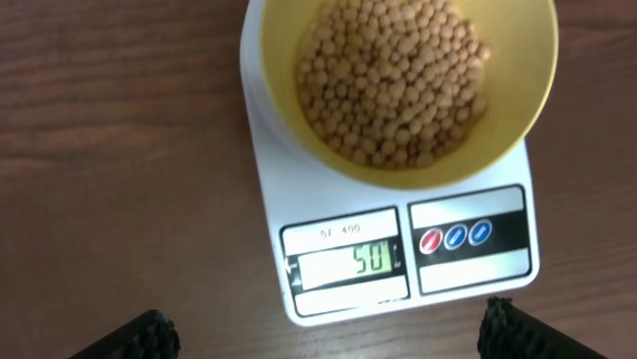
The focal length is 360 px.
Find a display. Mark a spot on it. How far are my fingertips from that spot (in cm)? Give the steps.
Where the fingertips would meet: at (323, 330), depth ≈ 9.5 cm
Display: at (360, 261), depth ≈ 20.7 cm
Ahead = object depth − fingertip depth = 20.7 − 9.5 = 11.2 cm
Right of the fingertips ≈ 2.0 cm
Down from the fingertips ≈ 0.0 cm
Total distance = √(ahead² + right² + down²) = √(11.2² + 2.0² + 0.0²) = 11.4 cm
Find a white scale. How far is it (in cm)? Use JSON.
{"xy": [382, 249], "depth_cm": 20.7}
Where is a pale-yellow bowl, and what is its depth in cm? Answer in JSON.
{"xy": [516, 22], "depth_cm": 15.9}
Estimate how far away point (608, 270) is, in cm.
22.9
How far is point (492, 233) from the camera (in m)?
0.21
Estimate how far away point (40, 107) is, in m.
0.22
